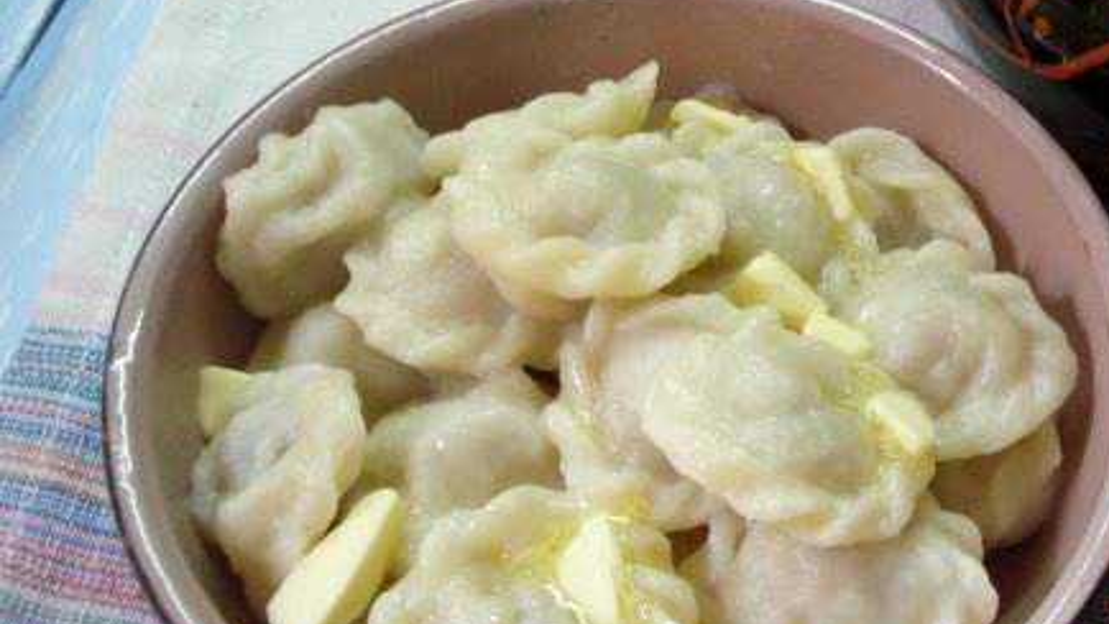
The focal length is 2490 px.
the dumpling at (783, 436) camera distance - 36 cm
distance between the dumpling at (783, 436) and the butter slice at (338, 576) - 7 cm
